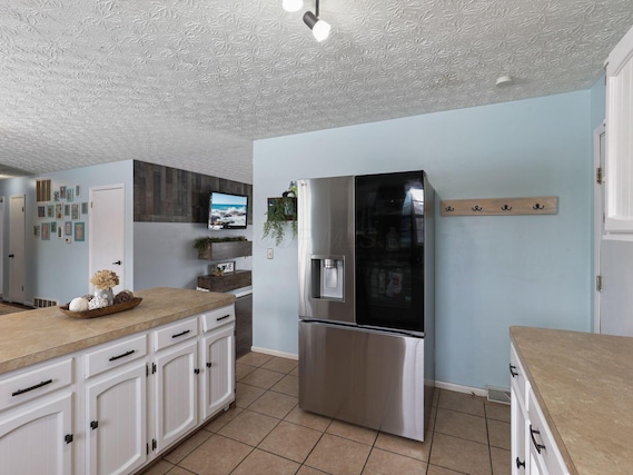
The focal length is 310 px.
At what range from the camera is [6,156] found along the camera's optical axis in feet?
13.0

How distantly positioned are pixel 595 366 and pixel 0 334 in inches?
94.5

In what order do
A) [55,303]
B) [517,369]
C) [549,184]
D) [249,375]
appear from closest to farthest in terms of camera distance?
[517,369]
[549,184]
[249,375]
[55,303]

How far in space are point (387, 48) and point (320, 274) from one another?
1.45 metres

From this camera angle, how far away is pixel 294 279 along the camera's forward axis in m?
3.25

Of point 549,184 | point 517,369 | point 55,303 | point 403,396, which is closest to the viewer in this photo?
point 517,369

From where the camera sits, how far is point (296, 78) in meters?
2.03

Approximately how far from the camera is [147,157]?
4259 millimetres

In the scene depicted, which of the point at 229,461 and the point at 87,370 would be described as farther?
the point at 229,461

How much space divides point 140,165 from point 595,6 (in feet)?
16.1

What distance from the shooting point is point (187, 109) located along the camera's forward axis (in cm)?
251

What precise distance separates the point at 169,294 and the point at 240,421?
1.05 meters

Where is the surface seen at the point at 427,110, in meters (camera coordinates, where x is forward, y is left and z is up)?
(2.64, -0.93, 1.06)

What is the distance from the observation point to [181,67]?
72.8 inches

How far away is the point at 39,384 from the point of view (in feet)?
3.90

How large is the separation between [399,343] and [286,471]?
0.98m

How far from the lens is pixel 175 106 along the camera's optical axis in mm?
2439

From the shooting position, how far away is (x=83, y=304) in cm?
162

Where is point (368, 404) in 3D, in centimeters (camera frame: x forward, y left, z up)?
(207, -34, -111)

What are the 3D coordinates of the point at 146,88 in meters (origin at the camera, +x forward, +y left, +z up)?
(2.13, 1.19, 1.04)

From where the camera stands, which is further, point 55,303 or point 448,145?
point 55,303

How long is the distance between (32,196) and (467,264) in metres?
6.96

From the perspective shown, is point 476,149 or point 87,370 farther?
point 476,149
